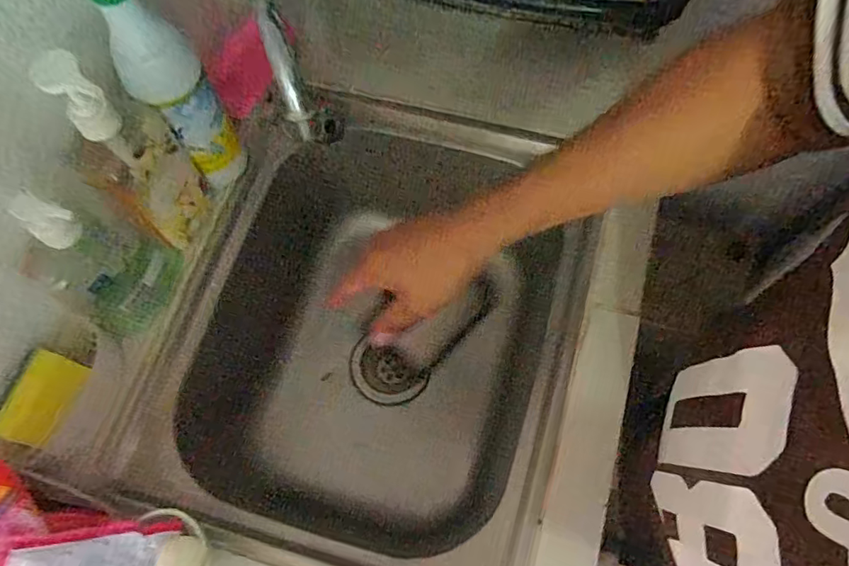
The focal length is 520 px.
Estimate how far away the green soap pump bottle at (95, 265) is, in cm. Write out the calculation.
Opposite edges: (7, 211), (178, 281)
Physical span ≈ 16.1 cm
Span in the image = √((178 - 7)² + (281 - 211)²) = 185 px
Distance from the camera = focal length × physical span / span in the image = 520 × 16.1 / 185 = 45.3 cm
